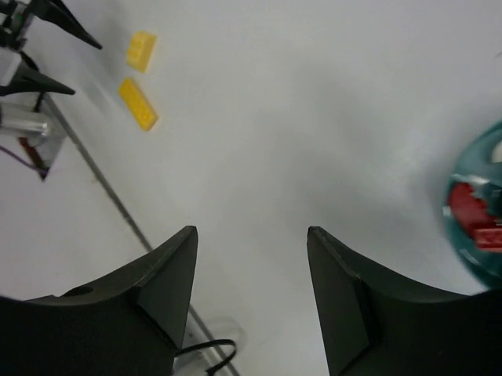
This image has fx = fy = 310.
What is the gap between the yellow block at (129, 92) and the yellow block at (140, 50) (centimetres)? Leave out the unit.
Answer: 1.9
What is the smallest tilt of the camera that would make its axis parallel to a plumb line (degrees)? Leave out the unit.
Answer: 29
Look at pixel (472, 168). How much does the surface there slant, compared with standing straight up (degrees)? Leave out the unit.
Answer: 49
